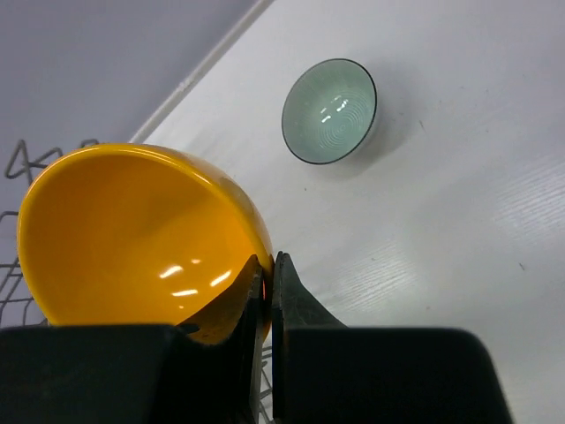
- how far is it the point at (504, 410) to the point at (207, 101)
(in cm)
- Roughly 58.1 centimetres in a straight line.
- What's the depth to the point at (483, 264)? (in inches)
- 12.5 inches from the camera.
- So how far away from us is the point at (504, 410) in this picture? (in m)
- The depth is 0.030 metres.
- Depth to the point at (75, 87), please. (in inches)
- That's 21.3 inches.
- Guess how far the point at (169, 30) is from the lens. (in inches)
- It's roughly 20.1 inches from the lens.
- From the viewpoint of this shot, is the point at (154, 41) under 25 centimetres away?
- no
